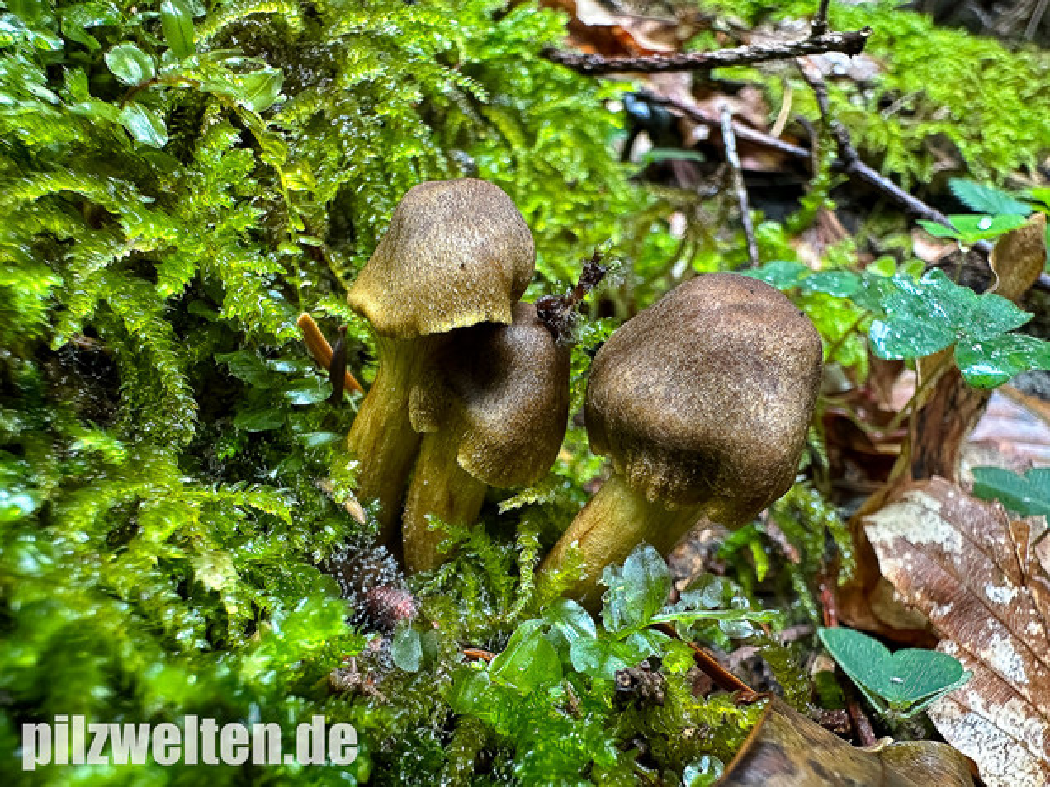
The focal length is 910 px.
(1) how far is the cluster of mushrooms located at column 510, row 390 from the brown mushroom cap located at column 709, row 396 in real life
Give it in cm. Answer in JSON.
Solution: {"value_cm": 3.1}
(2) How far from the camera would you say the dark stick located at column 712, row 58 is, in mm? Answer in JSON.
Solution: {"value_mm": 211}
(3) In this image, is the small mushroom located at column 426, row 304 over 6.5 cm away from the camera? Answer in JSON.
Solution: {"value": true}
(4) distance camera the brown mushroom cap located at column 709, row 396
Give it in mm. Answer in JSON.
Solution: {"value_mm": 126}
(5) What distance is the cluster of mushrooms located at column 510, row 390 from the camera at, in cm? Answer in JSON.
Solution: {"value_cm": 14.1}
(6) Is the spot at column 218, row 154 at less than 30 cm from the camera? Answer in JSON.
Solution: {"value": true}
